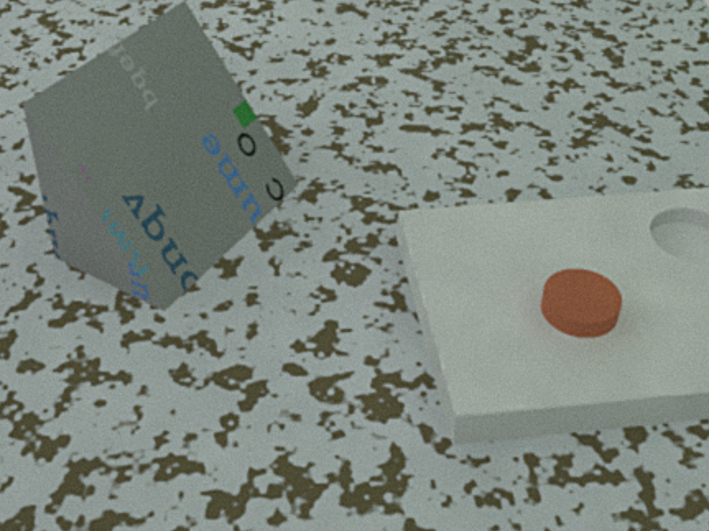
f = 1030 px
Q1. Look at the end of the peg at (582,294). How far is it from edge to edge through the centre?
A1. 1 inch

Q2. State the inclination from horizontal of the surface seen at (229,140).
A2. 53 deg

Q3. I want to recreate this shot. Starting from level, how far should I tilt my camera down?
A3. 43 deg

